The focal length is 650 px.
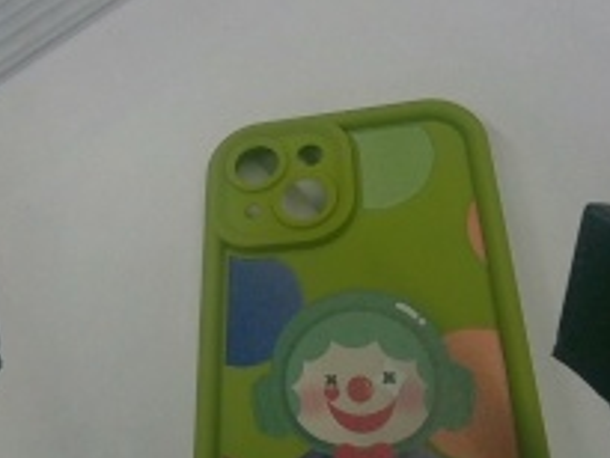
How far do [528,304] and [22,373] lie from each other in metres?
0.136

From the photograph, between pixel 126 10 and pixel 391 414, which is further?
pixel 126 10

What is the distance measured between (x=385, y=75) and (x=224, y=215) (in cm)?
7.0

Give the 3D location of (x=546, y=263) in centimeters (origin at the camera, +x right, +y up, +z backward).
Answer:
(5.9, -0.9, -16.8)

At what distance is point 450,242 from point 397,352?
0.031 m

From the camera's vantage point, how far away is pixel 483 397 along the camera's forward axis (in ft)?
0.472

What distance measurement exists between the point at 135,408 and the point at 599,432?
110 millimetres

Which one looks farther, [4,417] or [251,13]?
[251,13]

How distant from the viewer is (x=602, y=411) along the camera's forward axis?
14.9cm

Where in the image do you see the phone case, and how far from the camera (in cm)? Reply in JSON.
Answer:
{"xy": [361, 385], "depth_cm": 14.9}

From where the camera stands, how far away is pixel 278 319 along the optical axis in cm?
16.0

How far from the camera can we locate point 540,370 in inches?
6.12

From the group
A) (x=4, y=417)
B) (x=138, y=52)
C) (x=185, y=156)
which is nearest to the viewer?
(x=4, y=417)

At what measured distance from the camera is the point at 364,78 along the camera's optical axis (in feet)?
0.676

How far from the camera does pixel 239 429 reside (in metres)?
0.148

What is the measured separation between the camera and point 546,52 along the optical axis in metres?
0.200

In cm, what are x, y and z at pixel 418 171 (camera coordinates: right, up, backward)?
(2.9, 1.5, -17.4)

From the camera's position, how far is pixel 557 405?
0.495ft
